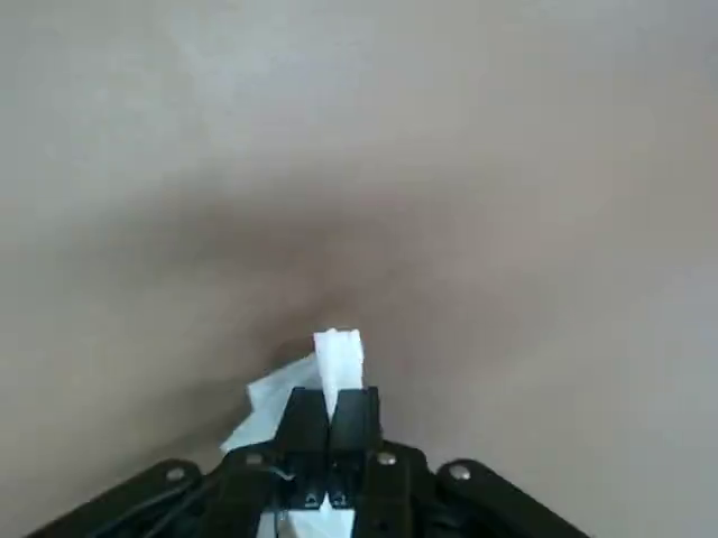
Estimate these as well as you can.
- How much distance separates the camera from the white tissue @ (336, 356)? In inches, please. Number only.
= 6
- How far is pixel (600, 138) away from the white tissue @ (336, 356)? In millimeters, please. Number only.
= 138
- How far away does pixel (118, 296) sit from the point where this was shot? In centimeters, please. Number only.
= 15
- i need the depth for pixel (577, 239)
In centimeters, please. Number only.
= 19
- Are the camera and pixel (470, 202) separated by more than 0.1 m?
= Yes.
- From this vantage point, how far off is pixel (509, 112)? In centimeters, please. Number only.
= 17
